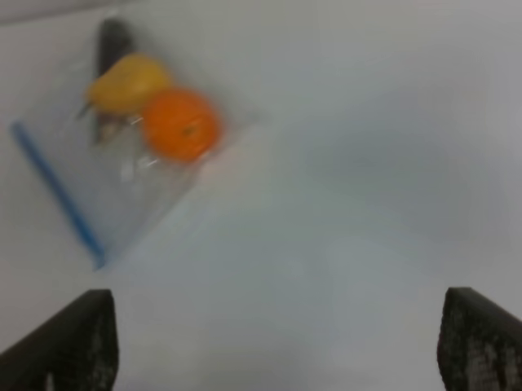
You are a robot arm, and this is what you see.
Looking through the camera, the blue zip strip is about 51.5 cm away.
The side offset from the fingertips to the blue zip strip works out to 17.5 cm to the left.
